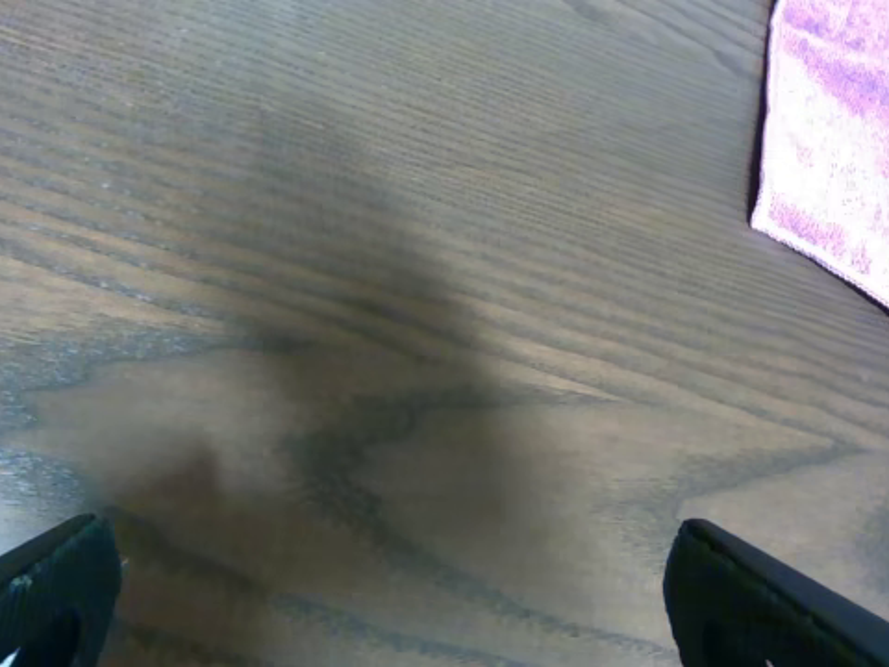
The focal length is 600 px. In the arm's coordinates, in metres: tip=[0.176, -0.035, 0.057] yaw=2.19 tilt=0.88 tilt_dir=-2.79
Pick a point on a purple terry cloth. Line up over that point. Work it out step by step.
Purple terry cloth: at (865, 202)
Going straight down, the gripper lands at: (298, 556)
Gap right in the picture ~ 0.264 m
Gap up in the picture ~ 0.163 m
Picture right, in the arm's axes = (cos(yaw), sin(yaw)) = (cos(2.19), sin(2.19)) = (-0.580, 0.814)
Picture up, in the arm's axes = (-sin(yaw), cos(yaw)) = (-0.814, -0.580)
Move = gap right * picture right + gap up * picture up = 0.264 * (-0.580, 0.814) + 0.163 * (-0.814, -0.580) = (-0.286, 0.120) m
New position = tip + move = (0.176, -0.035) + (-0.286, 0.120) = (-0.110, 0.085) m
Distance to move = sqrt((-0.286)**2 + 0.120**2) = 0.310 m
Lined up already (within 0.02 m)? 0.310 >= 0.02, so no
